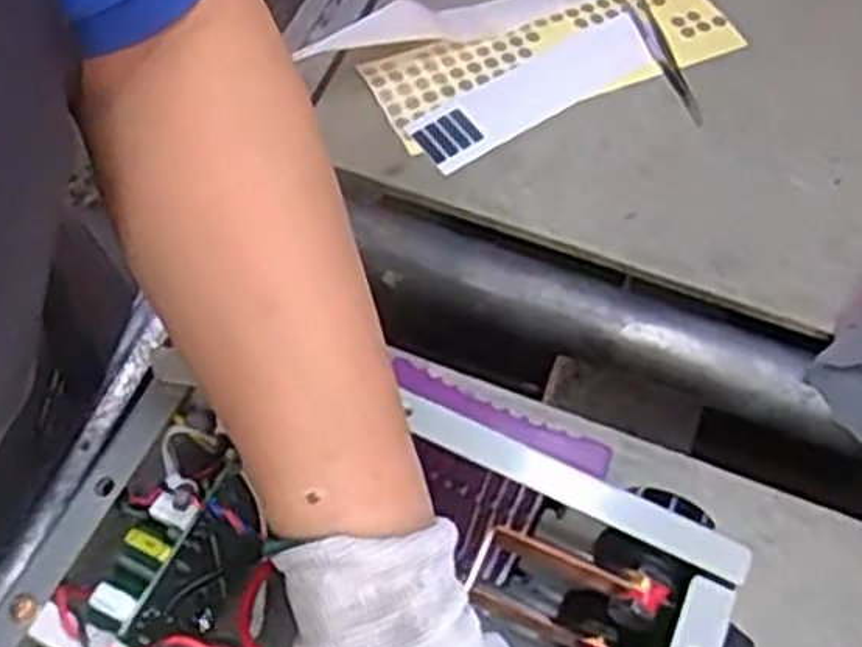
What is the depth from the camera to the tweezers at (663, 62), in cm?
69.5
